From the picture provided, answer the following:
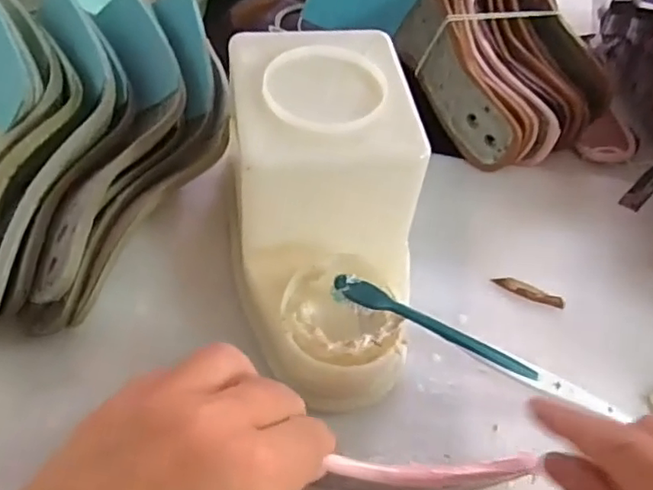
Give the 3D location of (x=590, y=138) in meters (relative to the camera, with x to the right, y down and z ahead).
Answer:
(0.212, -0.086, 0.491)

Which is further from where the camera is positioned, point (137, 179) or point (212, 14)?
point (212, 14)

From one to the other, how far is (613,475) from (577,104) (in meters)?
0.30

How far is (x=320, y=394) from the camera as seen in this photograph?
33.0 cm

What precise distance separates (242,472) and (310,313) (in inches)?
5.99

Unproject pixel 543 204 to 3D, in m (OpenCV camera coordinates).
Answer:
(0.156, -0.029, 0.438)

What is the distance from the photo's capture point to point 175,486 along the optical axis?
0.19 m

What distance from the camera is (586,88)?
1.521ft

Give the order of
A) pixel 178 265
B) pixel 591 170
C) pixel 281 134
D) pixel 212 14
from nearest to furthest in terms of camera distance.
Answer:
pixel 281 134, pixel 178 265, pixel 591 170, pixel 212 14

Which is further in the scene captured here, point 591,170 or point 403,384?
point 591,170

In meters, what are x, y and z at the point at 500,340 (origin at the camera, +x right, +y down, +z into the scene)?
(0.107, 0.059, 0.376)

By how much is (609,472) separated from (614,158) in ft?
1.04

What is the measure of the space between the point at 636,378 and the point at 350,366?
184mm

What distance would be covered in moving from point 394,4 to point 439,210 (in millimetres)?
183

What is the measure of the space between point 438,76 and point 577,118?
0.11m

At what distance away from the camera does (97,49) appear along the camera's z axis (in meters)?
0.39

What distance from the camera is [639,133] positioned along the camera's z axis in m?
0.51

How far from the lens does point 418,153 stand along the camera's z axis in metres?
0.32

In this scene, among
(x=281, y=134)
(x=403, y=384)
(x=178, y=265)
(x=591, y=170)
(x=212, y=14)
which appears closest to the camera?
(x=281, y=134)

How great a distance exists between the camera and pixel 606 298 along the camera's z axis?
15.63 inches

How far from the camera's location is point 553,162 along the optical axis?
48.2 cm

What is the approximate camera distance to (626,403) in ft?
1.18

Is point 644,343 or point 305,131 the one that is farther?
point 644,343
